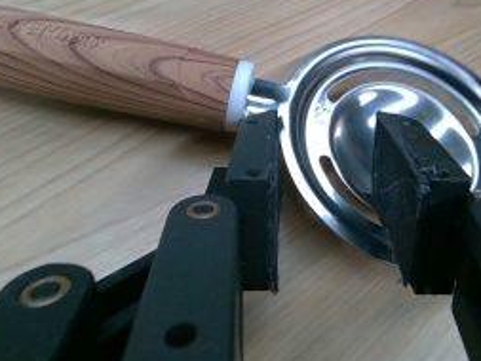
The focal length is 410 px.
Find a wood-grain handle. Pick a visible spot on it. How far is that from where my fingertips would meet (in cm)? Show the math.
Where the fingertips would meet: at (322, 168), depth ≈ 11.4 cm
Wood-grain handle: at (65, 56), depth ≈ 9.8 cm
Forward = object depth - fingertip depth = 9.8 - 11.4 = -1.6 cm
Right of the fingertips ≈ -6.3 cm
Down from the fingertips ≈ -2.8 cm
Distance = sqrt(forward^2 + right^2 + down^2) = sqrt((-1.6)^2 + (-6.3)^2 + (-2.8)^2) = 7.1 cm
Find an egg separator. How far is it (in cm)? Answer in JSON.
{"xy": [356, 130], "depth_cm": 10.3}
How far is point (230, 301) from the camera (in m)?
0.049
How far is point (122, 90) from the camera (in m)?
0.100
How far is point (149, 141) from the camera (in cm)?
11.2
